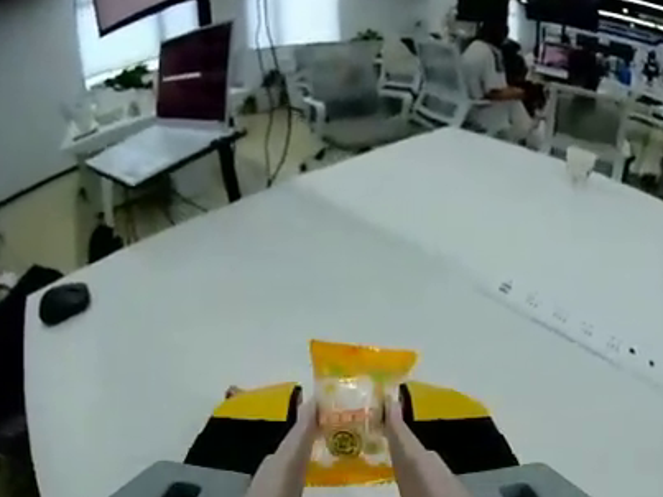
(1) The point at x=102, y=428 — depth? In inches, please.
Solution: 10.7 in
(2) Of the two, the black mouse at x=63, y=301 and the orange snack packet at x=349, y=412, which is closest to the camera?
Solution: the orange snack packet
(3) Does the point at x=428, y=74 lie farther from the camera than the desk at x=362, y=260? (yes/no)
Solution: yes
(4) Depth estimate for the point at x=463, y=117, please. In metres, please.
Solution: 1.837 m
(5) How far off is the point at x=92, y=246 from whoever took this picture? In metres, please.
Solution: 1.609 m
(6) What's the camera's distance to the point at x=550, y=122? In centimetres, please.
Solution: 146.3 cm
